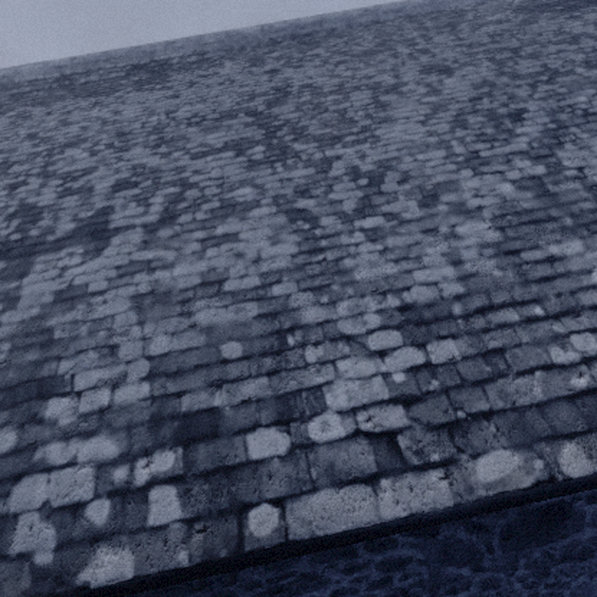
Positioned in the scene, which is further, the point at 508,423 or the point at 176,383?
the point at 176,383

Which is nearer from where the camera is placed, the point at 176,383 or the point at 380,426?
the point at 380,426

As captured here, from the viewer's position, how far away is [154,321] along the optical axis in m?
4.79

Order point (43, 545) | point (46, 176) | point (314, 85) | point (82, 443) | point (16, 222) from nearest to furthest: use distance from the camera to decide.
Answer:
point (43, 545), point (82, 443), point (16, 222), point (46, 176), point (314, 85)

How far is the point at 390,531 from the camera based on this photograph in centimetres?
345

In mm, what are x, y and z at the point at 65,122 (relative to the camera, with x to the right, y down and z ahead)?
(-3893, -2931, 7818)

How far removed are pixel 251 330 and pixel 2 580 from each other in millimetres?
2740

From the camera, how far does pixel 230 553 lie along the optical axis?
3371 mm

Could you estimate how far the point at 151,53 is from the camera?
29.3ft

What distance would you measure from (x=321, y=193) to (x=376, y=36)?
473 cm

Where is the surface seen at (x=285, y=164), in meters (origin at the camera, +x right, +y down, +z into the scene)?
(-0.17, -1.82, 6.30)

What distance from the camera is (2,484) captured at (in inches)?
153

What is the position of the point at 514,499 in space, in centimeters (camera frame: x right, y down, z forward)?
(166, 155, 348)

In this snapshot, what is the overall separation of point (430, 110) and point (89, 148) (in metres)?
5.19

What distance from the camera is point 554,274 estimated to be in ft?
15.4

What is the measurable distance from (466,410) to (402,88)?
5.46 m

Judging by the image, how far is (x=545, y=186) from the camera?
551cm

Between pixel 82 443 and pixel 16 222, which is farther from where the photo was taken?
pixel 16 222

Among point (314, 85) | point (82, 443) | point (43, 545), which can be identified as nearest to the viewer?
point (43, 545)

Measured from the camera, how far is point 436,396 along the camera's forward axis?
4.00 meters

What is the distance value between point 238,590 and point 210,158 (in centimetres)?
529

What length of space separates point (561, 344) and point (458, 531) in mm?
1925

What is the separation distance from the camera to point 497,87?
22.9 feet
